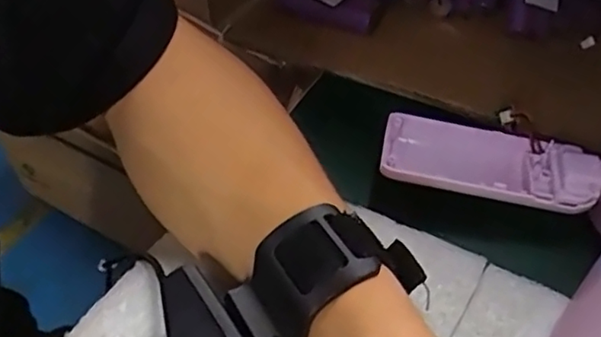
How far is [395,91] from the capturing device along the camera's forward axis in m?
0.370

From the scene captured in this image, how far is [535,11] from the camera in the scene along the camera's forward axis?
40.6 cm

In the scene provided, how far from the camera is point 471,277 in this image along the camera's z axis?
26.9cm

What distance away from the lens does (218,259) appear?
0.245m

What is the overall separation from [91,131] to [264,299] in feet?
2.470

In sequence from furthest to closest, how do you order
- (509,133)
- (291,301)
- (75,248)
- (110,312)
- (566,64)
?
(75,248), (566,64), (509,133), (110,312), (291,301)

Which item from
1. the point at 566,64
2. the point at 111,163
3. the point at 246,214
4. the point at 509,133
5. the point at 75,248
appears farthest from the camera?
the point at 75,248

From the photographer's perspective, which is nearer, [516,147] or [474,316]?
[474,316]

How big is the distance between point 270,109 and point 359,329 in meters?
0.125

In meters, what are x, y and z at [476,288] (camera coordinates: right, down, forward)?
(0.080, 0.055, 0.268)

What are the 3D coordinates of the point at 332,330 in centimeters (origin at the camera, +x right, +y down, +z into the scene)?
(1.0, 5.2, 19.2)

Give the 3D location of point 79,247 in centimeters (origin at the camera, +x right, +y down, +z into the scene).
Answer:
(-40.9, 14.7, 114.2)

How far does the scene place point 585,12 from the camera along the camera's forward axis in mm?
414

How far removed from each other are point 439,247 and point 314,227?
10.0 cm

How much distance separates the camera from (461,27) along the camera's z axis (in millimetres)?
414

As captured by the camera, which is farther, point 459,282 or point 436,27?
point 436,27

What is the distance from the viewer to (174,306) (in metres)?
0.225

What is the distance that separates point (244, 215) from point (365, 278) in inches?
2.18

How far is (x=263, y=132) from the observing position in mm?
259

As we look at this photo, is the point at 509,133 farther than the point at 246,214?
Yes

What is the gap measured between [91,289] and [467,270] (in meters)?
0.996

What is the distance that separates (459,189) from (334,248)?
113 millimetres

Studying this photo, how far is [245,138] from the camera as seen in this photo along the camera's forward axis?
25.3 centimetres
